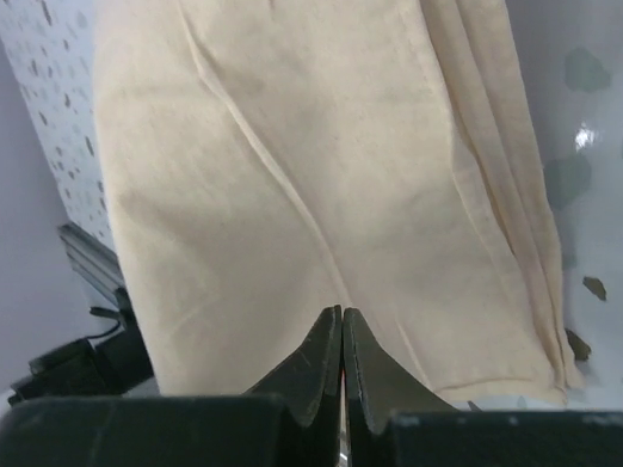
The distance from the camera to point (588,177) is 14.6cm.
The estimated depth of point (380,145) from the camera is 17.4cm.
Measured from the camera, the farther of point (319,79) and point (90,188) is point (90,188).
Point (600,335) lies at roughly 16.1cm from the camera.
